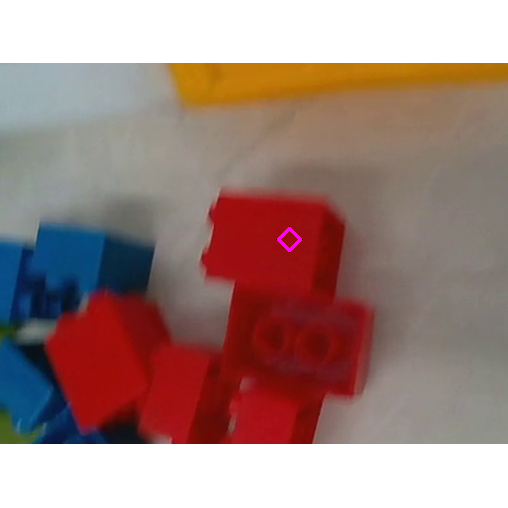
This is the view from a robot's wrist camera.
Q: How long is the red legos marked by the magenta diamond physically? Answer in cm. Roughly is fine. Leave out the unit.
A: 5
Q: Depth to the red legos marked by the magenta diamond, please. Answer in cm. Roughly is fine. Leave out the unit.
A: 17
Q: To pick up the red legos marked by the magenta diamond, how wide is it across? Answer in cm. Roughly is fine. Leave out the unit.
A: 3
